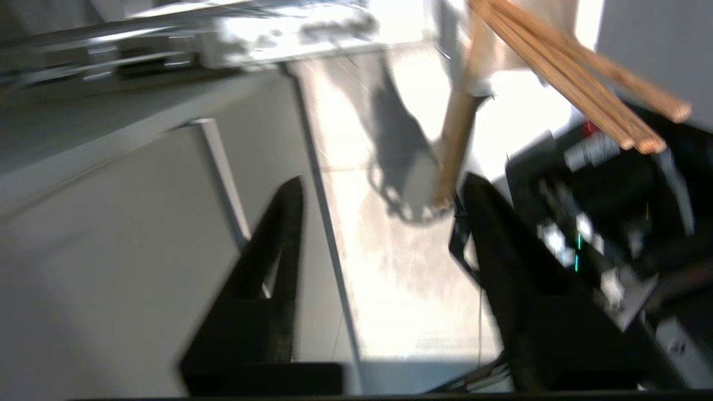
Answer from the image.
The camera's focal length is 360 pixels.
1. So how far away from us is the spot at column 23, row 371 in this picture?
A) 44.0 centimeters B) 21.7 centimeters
B)
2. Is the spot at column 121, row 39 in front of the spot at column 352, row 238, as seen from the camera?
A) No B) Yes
B)
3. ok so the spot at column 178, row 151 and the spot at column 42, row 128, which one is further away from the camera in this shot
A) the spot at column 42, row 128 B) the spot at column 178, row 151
B)
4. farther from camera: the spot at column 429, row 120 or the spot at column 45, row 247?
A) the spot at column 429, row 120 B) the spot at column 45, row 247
A)
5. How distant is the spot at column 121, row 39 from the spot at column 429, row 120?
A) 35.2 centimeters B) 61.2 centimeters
B)
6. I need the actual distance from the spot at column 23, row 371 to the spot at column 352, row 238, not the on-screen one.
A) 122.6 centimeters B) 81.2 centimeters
B)
